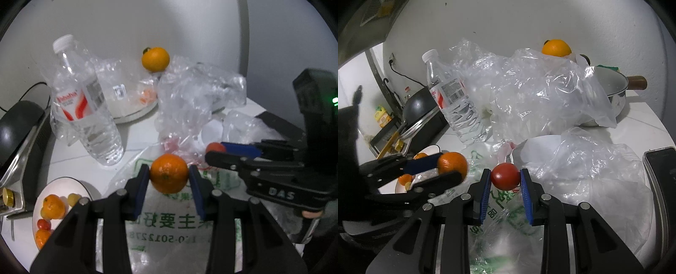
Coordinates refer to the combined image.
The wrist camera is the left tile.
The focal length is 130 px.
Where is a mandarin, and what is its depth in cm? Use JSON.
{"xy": [169, 173], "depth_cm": 10.9}
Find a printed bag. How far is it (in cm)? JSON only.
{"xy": [167, 223], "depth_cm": 14.3}
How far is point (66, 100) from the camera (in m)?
0.125
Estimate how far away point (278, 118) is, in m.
0.228
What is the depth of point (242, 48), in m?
0.560
